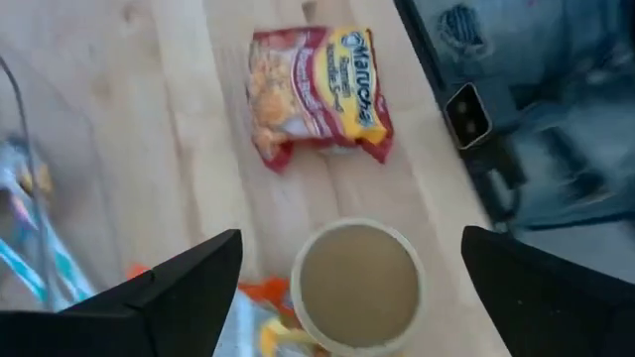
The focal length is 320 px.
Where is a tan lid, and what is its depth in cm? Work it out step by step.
Location: (358, 283)
Endpoints: (290, 287), (425, 287)
Size in the image = 425 - 290 = 135 px
True size ≈ 5.4 cm
Distance from the camera = focal length × true size / size in the image = 320 × 5.4 / 135 = 12.8 cm
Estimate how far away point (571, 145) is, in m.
0.542
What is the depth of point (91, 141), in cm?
26.1
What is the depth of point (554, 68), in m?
0.549
